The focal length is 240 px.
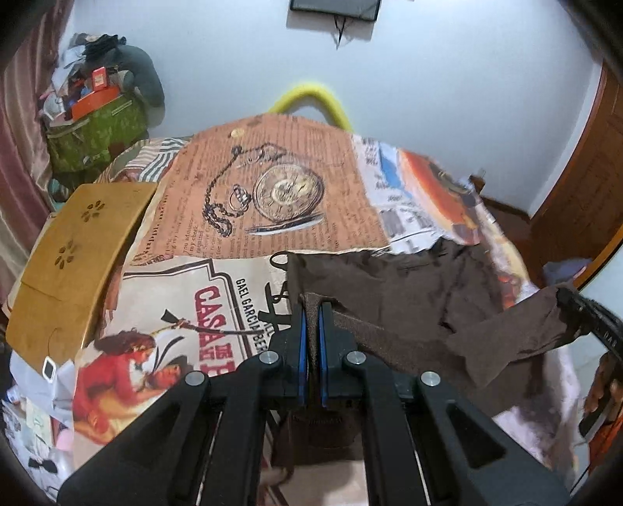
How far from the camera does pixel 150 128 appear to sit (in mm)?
1059

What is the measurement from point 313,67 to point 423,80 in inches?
22.28

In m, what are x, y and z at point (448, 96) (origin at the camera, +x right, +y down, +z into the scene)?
(0.744, -0.850, 0.943)

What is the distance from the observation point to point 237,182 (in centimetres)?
49.7

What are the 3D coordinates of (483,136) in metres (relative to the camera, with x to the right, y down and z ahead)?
(1.085, -0.727, 1.092)

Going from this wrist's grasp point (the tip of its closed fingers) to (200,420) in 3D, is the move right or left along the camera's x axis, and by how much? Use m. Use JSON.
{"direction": "left", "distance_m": 0.031}

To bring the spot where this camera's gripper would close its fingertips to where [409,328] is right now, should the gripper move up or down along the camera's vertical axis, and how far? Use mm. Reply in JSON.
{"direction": "down", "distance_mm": 62}

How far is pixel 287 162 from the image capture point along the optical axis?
0.54m

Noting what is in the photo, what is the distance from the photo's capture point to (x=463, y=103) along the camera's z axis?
0.95 m

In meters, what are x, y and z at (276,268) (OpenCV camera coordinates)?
(-0.058, 0.027, 0.382)

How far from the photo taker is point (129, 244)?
1.461ft

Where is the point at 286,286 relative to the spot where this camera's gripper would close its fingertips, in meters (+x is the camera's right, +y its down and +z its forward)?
(-0.038, 0.017, 0.220)

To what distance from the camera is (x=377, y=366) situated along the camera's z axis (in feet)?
0.23

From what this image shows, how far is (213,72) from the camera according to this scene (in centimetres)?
88.1

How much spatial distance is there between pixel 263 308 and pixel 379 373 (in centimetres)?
28.6

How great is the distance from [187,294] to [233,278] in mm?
84

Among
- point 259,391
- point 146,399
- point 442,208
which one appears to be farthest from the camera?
point 442,208

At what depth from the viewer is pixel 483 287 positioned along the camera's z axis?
30.9 centimetres

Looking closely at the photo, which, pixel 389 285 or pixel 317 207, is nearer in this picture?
pixel 389 285

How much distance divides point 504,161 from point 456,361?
5.823ft

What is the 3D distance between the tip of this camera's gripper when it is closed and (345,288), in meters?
0.20

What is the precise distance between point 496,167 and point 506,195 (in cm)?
35.3

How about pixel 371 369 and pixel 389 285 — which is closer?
pixel 371 369

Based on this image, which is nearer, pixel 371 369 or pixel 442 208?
pixel 371 369

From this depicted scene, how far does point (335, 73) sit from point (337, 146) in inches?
26.28

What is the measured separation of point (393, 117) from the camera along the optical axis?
1096 millimetres

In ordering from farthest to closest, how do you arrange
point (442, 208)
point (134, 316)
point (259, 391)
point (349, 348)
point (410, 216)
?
point (442, 208) > point (410, 216) > point (134, 316) > point (349, 348) > point (259, 391)
